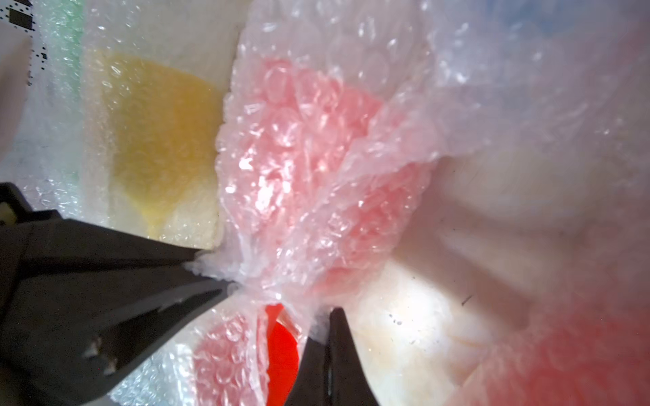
Prompt: What distance is the spot at pixel (x=466, y=170) from the camera at? Use centimeters. Just the number.
Response: 11.7

Prompt: Depth estimate for the spot at pixel (x=514, y=208), please. Use centimeters. Just the number.
Response: 11.0

Prompt: What's the range from the camera to the spot at pixel (x=471, y=178)? Use centimeters. Just the number.
Response: 11.7

Prompt: Of the spot at pixel (x=590, y=227) and the spot at pixel (x=442, y=351), which sits deeper in the scene?
Response: spot at pixel (x=442, y=351)

Prompt: So how far away from us is the spot at pixel (x=67, y=247) in this picture? Use centimeters. Just the number.
Response: 9.0

Prompt: Find the depth of the spot at pixel (x=309, y=319). Use centimeters. Just the number.
Response: 13.2

